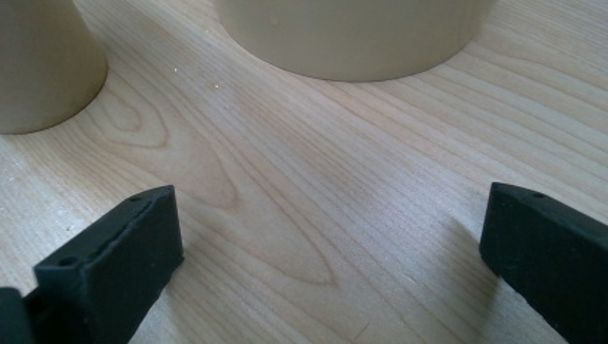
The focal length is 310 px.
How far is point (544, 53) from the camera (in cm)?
13.5
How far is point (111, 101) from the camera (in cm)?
12.3
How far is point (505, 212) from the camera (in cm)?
7.6
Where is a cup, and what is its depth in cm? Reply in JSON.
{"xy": [334, 39], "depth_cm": 10.9}
